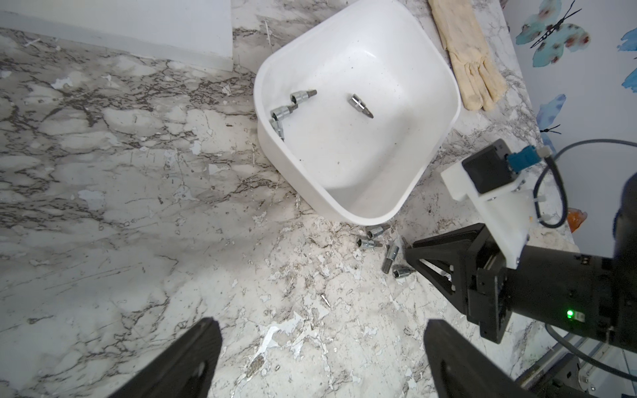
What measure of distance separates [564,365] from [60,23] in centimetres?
71.5

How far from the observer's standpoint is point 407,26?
263mm

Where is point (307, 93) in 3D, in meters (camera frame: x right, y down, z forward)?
(-0.015, -0.116, 0.253)

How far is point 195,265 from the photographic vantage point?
188 millimetres

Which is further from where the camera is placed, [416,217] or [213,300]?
[416,217]

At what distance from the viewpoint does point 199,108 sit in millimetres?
213

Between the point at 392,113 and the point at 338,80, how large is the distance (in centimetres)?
9.0

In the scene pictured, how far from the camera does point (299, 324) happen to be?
0.214 m

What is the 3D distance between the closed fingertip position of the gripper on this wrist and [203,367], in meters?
0.047

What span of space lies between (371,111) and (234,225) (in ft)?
0.723

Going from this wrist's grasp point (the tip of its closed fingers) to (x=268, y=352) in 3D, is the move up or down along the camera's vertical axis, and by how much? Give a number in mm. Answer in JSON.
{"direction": "down", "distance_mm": 74}

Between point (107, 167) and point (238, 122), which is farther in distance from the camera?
point (238, 122)

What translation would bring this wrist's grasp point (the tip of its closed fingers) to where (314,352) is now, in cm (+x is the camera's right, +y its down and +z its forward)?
(-0.7, 8.4, 12.0)

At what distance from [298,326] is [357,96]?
0.868 feet

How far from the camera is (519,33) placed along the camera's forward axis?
548 millimetres

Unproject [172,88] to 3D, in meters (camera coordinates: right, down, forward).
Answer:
(-0.138, -0.099, 0.206)

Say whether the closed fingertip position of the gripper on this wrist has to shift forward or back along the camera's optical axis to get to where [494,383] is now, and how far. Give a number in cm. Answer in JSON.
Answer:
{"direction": "back", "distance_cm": 3.4}

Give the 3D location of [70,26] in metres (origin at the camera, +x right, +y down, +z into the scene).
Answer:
(-0.193, -0.128, 0.172)

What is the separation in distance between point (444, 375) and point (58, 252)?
0.799 ft

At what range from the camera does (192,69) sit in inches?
8.54

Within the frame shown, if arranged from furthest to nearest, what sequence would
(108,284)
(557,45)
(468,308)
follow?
1. (557,45)
2. (468,308)
3. (108,284)

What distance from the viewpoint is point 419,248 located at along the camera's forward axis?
241 millimetres

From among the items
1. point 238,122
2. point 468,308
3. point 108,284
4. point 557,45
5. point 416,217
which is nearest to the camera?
point 108,284

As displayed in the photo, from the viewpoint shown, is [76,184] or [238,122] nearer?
[76,184]

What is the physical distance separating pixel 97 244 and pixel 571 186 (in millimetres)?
817

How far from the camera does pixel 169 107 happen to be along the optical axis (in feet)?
0.663

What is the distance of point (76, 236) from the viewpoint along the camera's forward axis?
16.2 centimetres
